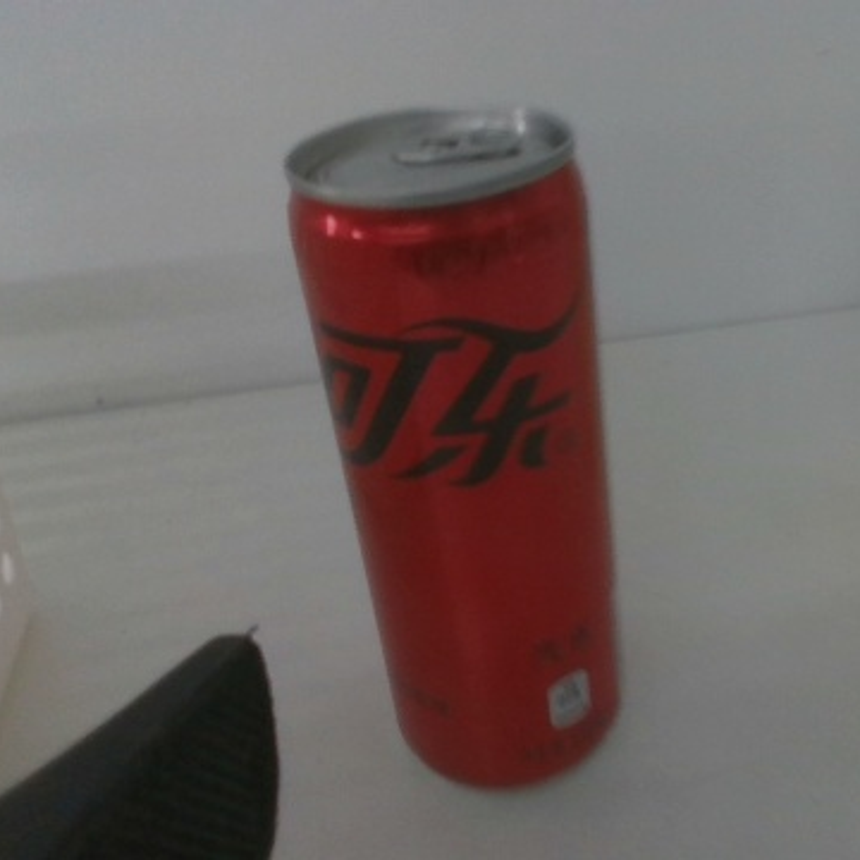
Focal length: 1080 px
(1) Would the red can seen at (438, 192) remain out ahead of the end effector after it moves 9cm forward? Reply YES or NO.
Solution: NO
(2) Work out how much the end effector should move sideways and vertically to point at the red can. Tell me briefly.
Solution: Move 2.4cm left and 4.6cm up.
